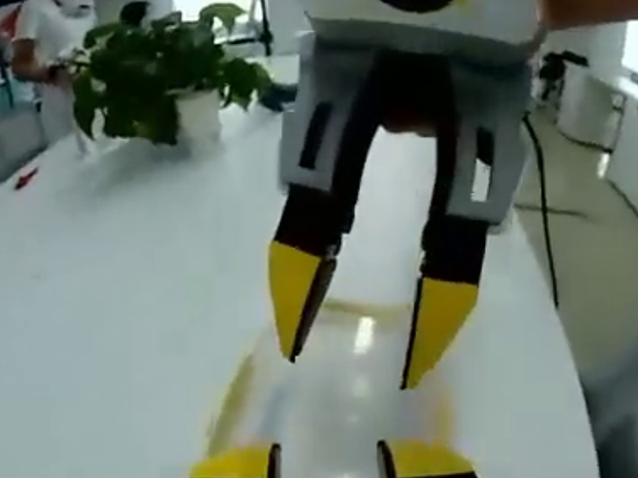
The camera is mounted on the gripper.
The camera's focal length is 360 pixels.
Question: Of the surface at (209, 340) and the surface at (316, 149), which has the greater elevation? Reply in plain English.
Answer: The surface at (316, 149) is higher.

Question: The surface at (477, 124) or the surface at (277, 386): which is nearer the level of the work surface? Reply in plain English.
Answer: It's the surface at (277, 386).

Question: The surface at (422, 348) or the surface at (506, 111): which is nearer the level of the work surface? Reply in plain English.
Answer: It's the surface at (422, 348).

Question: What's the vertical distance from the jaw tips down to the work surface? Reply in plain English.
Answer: The drop is 4.6 inches.

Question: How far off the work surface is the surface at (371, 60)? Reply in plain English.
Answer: Its height is 8.5 inches.

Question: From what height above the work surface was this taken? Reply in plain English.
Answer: The camera is at 9.3 inches.

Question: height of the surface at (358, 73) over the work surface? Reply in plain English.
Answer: It's 8.3 inches up.

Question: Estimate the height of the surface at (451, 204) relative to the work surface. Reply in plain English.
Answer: Its height is 6.8 inches.

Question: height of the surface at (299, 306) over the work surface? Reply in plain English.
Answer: It's 5.2 inches up.

